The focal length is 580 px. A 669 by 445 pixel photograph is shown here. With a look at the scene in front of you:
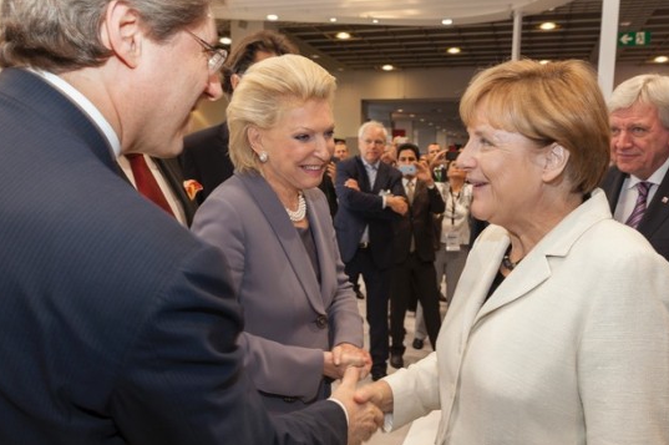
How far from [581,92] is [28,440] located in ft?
4.30

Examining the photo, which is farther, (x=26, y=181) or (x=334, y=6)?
(x=334, y=6)

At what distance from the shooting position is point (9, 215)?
733 mm

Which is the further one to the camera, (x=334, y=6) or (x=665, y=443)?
(x=334, y=6)

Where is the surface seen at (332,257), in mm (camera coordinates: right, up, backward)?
(-9, -121, -2020)

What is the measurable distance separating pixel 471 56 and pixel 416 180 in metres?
10.1

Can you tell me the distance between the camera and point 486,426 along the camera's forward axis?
4.42 ft

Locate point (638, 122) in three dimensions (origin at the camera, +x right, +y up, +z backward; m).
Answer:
(1.35, 0.44, -2.61)

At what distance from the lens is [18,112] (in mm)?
820

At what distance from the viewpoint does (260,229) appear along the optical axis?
5.61ft

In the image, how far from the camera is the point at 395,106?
62.7ft

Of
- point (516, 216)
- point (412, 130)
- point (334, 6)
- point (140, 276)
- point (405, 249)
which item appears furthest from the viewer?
point (412, 130)

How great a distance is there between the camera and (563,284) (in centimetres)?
128

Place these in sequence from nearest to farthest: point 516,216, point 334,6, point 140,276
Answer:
point 140,276 → point 516,216 → point 334,6

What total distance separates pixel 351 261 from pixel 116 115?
4.01m

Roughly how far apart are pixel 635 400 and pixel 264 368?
88cm

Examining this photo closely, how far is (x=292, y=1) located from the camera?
7.88 metres

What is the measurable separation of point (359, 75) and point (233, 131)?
15.1m

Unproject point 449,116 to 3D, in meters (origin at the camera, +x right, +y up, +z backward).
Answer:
(4.54, 4.19, -23.17)

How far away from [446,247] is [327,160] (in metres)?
3.81

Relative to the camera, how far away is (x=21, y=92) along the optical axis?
85cm

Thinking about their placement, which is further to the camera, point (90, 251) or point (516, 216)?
point (516, 216)

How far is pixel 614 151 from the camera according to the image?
2681mm
